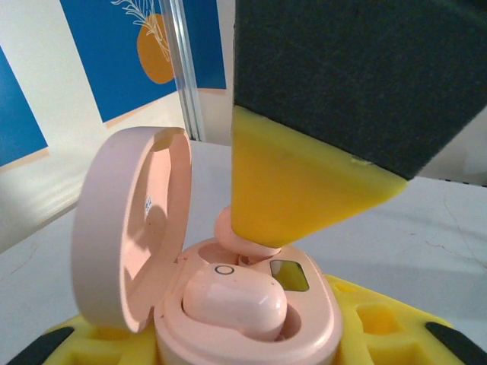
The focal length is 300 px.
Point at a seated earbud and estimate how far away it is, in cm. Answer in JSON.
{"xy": [237, 306], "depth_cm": 5.6}
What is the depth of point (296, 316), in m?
0.06
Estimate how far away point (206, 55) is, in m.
0.77
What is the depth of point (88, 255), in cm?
4.4
